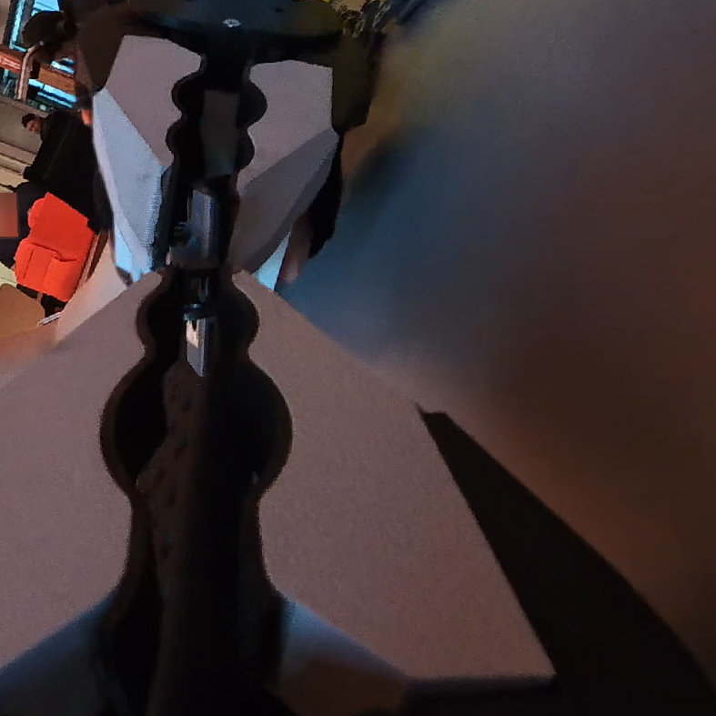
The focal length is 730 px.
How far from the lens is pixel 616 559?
4.75 inches

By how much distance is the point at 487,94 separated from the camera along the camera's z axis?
205 millimetres

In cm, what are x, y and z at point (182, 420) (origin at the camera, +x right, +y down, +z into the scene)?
(-7.4, 2.5, 29.4)

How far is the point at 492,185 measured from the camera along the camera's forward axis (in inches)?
7.38

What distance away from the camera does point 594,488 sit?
129 millimetres

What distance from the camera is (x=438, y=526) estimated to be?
8.3 cm

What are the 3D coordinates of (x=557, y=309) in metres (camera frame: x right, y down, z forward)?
(0.036, -0.010, 0.151)

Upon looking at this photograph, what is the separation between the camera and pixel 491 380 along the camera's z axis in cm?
16.2

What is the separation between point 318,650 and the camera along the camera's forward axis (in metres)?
0.07

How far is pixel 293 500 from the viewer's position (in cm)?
8.3

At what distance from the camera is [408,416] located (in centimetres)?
9.9
